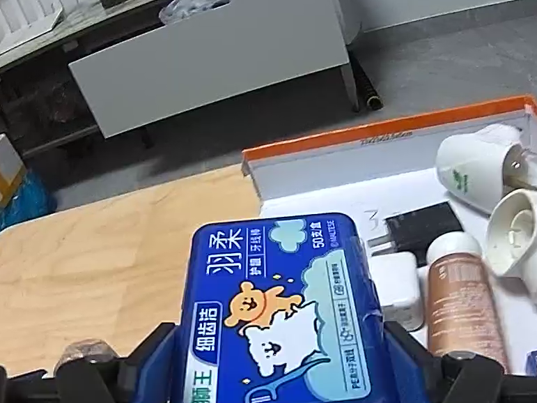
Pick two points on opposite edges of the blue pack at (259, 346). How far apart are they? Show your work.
Physical span ≈ 5.0 cm
Edge pixels: (175, 350), (383, 341)
Span in pixels = √((383 - 175)² + (350 - 341)²) = 208 px
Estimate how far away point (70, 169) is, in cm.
153.9
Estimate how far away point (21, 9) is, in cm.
134.3
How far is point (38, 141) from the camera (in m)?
1.323
